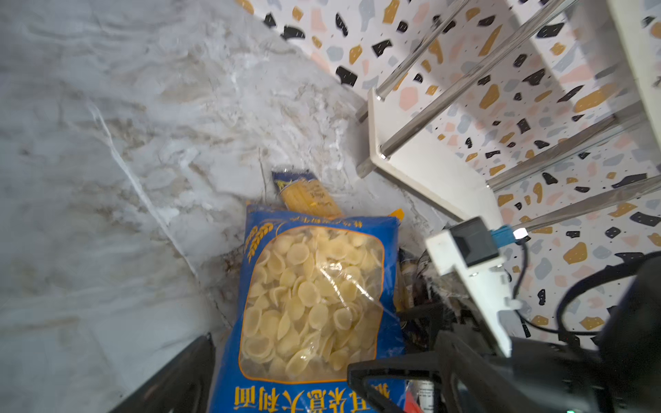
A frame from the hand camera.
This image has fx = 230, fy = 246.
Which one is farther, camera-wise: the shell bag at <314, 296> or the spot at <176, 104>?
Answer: The spot at <176, 104> lies farther out.
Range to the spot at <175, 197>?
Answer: Roughly 25.3 centimetres.
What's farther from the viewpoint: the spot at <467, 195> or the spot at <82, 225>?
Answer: The spot at <467, 195> is deeper.
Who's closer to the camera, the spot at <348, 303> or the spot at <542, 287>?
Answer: The nearer one is the spot at <348, 303>.
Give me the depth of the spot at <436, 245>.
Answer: Depth: 18.8 centimetres.
